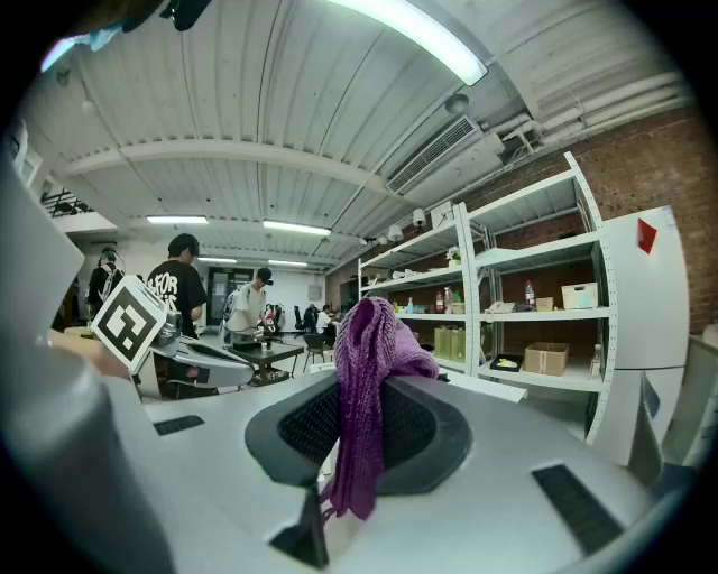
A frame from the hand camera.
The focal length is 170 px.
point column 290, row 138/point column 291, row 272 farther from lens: Point column 291, row 272
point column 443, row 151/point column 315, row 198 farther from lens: Point column 315, row 198
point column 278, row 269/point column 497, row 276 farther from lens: Point column 278, row 269
